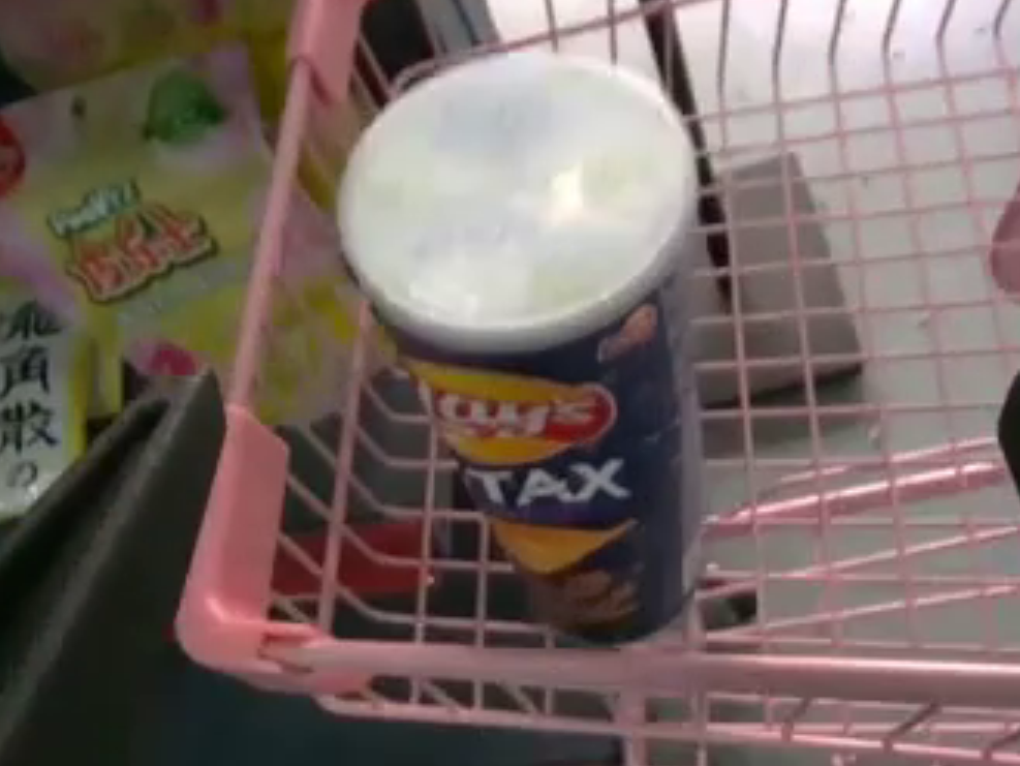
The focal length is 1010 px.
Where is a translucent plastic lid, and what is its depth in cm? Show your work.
Position in the image: (522, 184)
Endpoints: (339, 201), (692, 201)
Span in the image = 692 − 339 = 353 px
Physical span ≈ 6.7 cm
Distance from the camera = focal length × physical span ÷ span in the image = 1010 × 6.7 ÷ 353 = 19.2 cm
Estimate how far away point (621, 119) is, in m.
0.188
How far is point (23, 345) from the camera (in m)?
0.615
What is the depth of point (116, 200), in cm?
45.2
